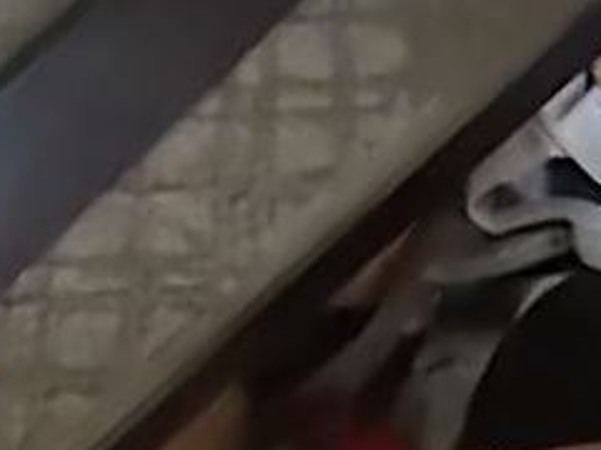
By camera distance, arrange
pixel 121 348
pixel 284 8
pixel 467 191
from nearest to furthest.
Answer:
pixel 121 348, pixel 284 8, pixel 467 191

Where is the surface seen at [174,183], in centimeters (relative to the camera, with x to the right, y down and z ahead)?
(-3.2, -1.1, 35.7)

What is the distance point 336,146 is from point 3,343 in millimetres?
95

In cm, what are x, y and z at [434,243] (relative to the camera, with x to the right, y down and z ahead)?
(9.4, 1.3, 96.5)

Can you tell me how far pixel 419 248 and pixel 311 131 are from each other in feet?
2.022

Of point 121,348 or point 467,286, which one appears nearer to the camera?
point 121,348

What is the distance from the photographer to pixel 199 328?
0.340m

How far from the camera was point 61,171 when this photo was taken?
1.157 feet

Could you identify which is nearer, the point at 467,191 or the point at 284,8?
the point at 284,8

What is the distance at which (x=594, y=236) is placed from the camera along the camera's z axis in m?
0.939

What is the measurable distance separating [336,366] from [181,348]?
0.680 m

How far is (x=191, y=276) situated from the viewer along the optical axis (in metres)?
0.344

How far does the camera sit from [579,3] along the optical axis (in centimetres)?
36.9

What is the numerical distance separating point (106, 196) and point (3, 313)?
3.9 centimetres

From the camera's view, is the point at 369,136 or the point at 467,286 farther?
the point at 467,286

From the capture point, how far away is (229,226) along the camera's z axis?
0.349m

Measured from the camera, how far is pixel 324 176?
0.352 metres

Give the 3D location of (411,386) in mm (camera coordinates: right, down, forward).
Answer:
(81, 117, 1008)

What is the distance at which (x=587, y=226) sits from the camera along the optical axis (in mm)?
941

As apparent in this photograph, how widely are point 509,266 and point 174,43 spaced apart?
619 millimetres

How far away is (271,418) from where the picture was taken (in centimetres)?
102.8

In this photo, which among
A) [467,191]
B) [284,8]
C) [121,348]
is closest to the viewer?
[121,348]

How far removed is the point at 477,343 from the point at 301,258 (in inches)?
24.62
